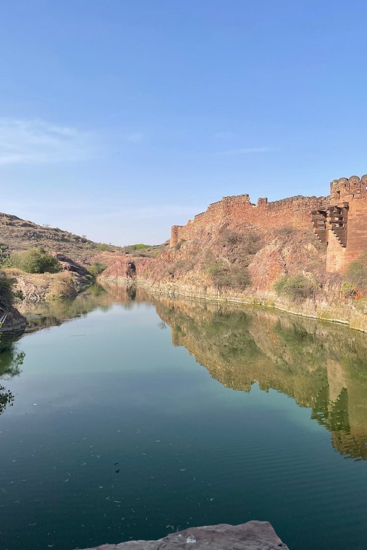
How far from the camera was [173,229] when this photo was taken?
164 ft

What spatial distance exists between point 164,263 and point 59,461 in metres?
40.6

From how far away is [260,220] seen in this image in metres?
34.3

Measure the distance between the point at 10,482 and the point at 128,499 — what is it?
1.84 meters

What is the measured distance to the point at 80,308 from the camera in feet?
96.7

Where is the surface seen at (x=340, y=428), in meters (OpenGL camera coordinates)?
(3.16, -3.09, -8.15)

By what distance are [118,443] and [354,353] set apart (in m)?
9.59

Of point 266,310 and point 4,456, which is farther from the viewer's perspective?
point 266,310

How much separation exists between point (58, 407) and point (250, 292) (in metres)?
20.8

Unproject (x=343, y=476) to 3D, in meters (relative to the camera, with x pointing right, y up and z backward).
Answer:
(2.43, -3.06, -6.12)

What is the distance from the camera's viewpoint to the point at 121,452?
6.91 meters

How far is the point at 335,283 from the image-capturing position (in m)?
19.1

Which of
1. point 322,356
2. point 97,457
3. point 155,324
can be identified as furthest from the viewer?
point 155,324

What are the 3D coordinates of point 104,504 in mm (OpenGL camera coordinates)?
(-1036, -3027, -5324)

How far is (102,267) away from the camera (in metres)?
69.3

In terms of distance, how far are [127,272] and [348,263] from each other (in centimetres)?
4384

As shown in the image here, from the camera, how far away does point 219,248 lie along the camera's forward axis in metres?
35.2

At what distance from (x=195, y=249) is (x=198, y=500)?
3599 cm

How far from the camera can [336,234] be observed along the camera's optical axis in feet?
62.4

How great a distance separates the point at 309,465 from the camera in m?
6.48

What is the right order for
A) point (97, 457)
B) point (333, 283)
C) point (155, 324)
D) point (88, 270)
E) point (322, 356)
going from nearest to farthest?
point (97, 457), point (322, 356), point (333, 283), point (155, 324), point (88, 270)

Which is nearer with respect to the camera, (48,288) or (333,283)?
(333,283)

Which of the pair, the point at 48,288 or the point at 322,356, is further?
the point at 48,288
